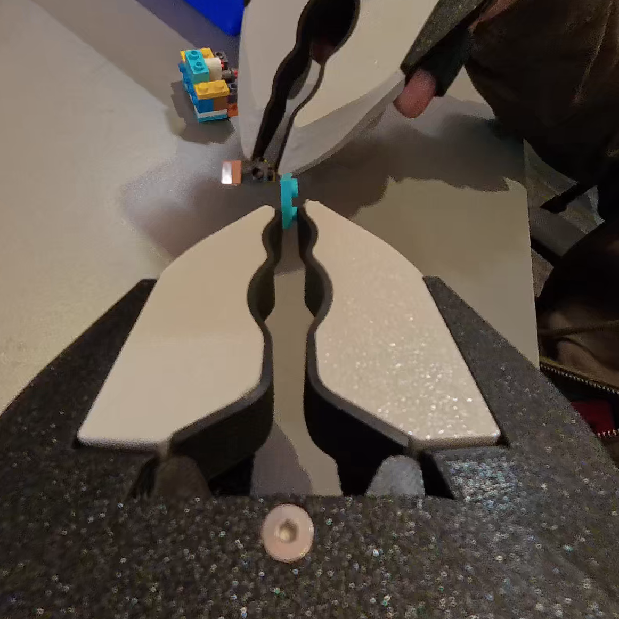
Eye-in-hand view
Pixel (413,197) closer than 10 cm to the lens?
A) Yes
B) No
B
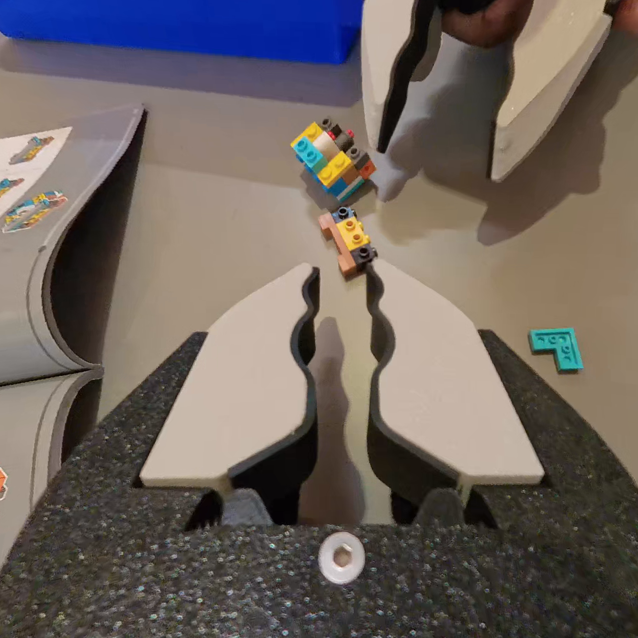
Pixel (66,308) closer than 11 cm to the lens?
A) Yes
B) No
B
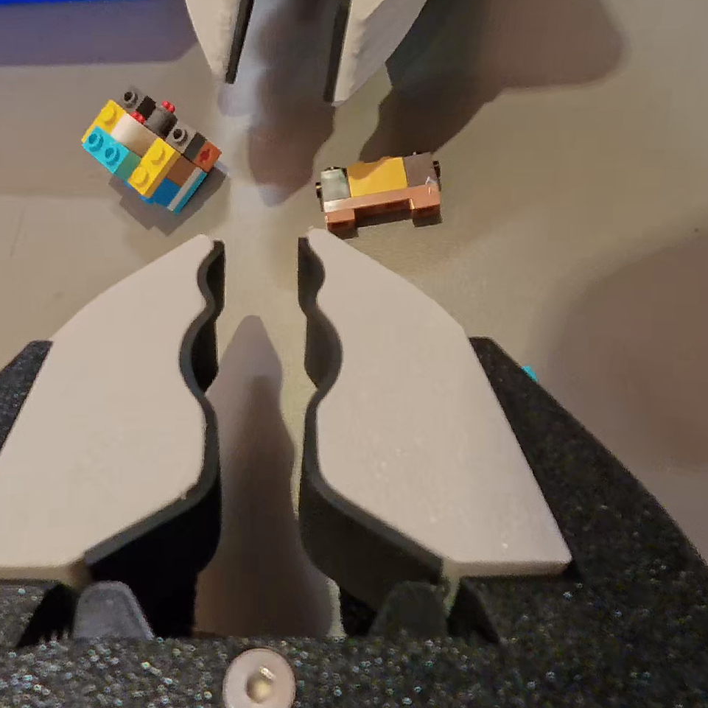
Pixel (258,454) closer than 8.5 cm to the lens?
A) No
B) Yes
A
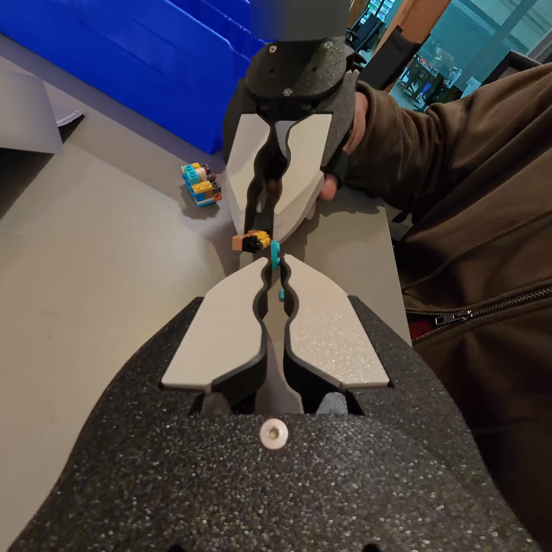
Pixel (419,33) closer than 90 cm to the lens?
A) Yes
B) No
B
